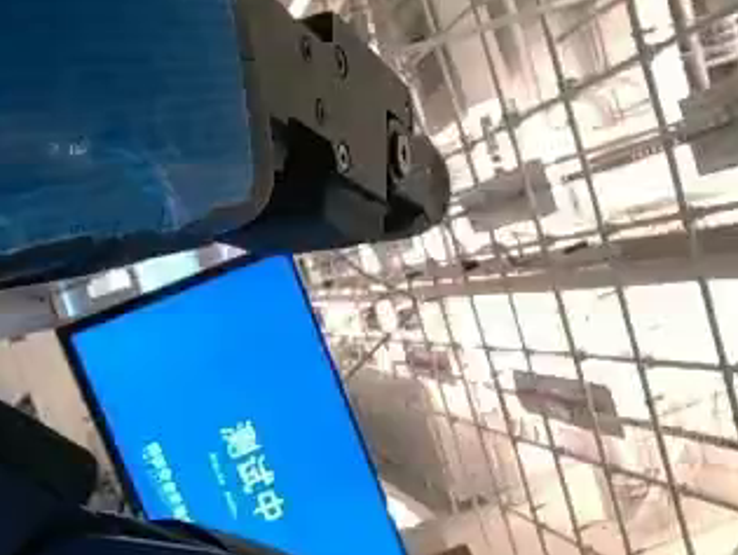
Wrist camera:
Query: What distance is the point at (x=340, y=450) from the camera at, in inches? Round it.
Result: about 53 in
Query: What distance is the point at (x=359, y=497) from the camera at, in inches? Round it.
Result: about 53 in
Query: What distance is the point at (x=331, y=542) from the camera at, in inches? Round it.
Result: about 52 in
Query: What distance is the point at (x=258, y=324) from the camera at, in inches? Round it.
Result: about 53 in
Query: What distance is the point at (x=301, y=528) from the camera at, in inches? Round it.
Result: about 52 in
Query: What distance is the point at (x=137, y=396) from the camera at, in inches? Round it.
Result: about 50 in
